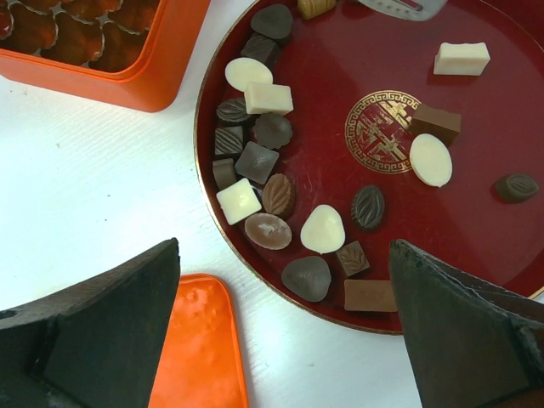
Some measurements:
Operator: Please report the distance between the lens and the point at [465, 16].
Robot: 29.8 centimetres from the camera.
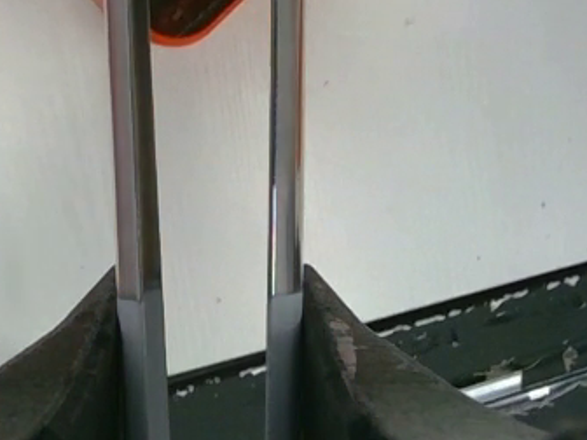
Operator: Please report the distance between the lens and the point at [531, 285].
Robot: 44.0 centimetres from the camera.
